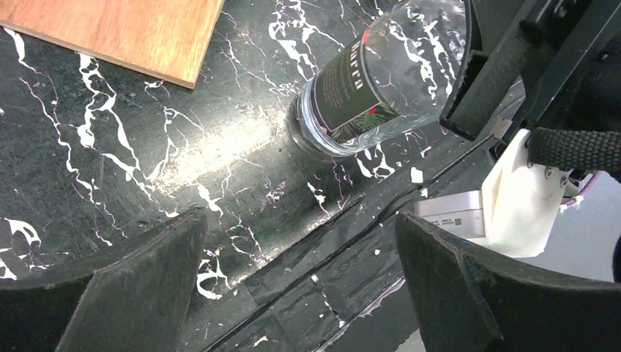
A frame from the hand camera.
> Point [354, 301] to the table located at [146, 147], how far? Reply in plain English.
The vector from point [354, 301] to the table located at [146, 147] has a length of 0.255 m.
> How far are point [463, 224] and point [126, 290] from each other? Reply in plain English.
The straight-line distance between point [463, 224] and point [126, 290] is 0.134 m.
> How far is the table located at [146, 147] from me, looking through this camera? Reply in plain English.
From where the picture was taken, the table located at [146, 147] is about 0.289 m away.
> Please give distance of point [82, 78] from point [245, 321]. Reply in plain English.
Point [245, 321] lies at a distance from point [82, 78] of about 0.266 m.
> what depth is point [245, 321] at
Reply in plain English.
Relative to the camera, point [245, 321] sits at a depth of 0.296 m.
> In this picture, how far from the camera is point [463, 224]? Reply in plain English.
Point [463, 224] has a depth from the camera of 0.143 m.
